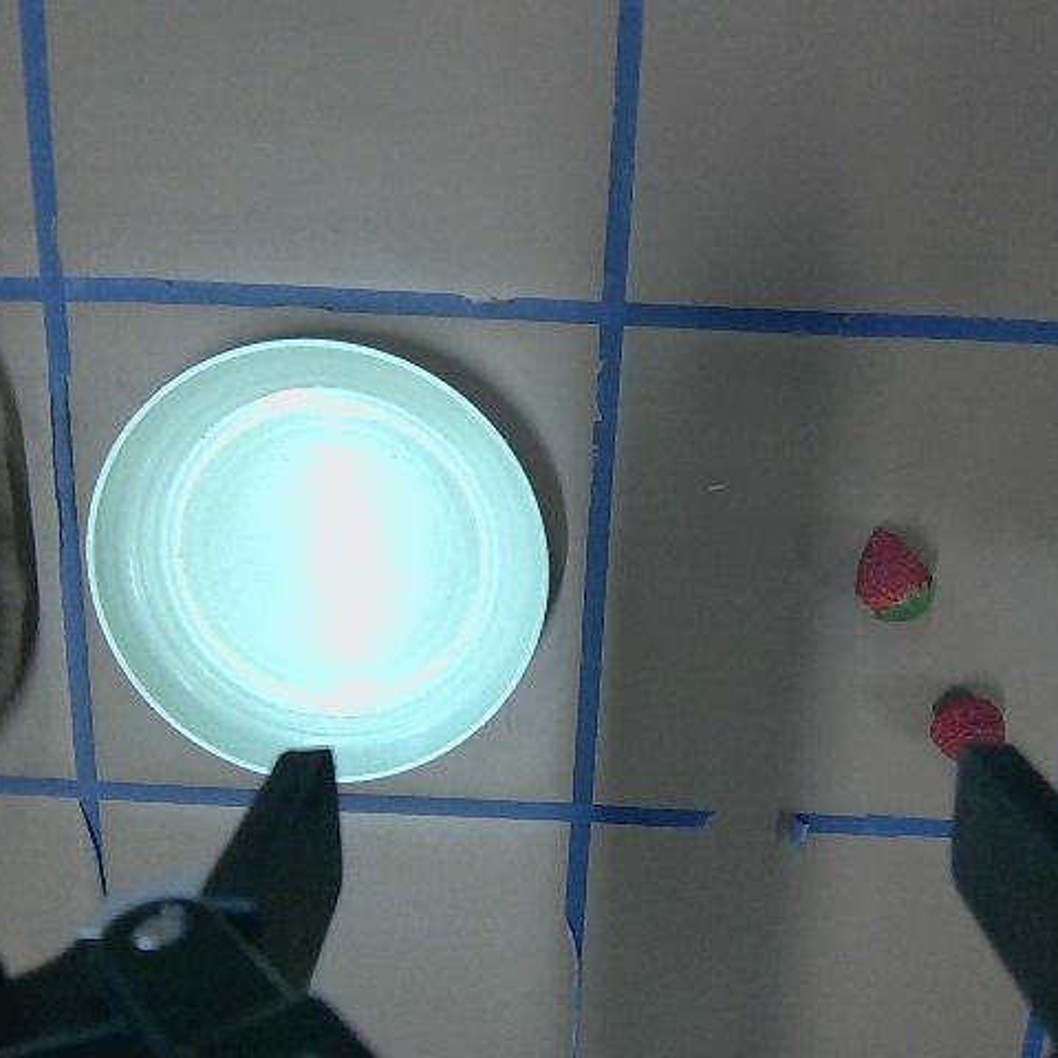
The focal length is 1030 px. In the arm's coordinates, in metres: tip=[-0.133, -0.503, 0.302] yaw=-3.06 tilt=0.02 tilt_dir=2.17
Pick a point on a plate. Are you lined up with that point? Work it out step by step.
Plate: at (320, 545)
Where the gripper would land: (606, 462)
Offset right in the image ≈ -0.127 m
Offset up in the image ≈ -0.034 m
Image right, in the arm's axes = (cos(yaw), sin(yaw)) = (cos(-3.06), sin(-3.06)) = (-0.997, -0.082)
Image up, in the arm's axes = (-sin(yaw), cos(yaw)) = (0.082, -0.997)
Move = offset right × image right + offset up × image up = -0.127 × (-0.997, -0.082) + (-0.034) × (0.082, -0.997) = (0.124, 0.044) m
New position = tip + move = (-0.133, -0.503) + (0.124, 0.044) = (-0.009, -0.459) m
Length of the move = √(0.124² + 0.044²) = 0.132 m
Lined up (within 0.02 m)? 0.132 ≥ 0.02, so no
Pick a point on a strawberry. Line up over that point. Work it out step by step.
Strawberry: at (893, 583)
Where the gripper would land: (606, 462)
Offset right in the image ≈ 0.120 m
Offset up in the image ≈ -0.050 m
Image right, in the arm's axes = (cos(yaw), sin(yaw)) = (cos(-3.06), sin(-3.06)) = (-0.997, -0.082)
Image up, in the arm's axes = (-sin(yaw), cos(yaw)) = (0.082, -0.997)
Move = offset right × image right + offset up × image up = 0.120 × (-0.997, -0.082) + (-0.050) × (0.082, -0.997) = (-0.124, 0.040) m
New position = tip + move = (-0.133, -0.503) + (-0.124, 0.040) = (-0.257, -0.463) m
Length of the move = √((-0.124)² + 0.040²) = 0.130 m
Lined up before the move (within 0.02 m)? 0.130 ≥ 0.02, so no
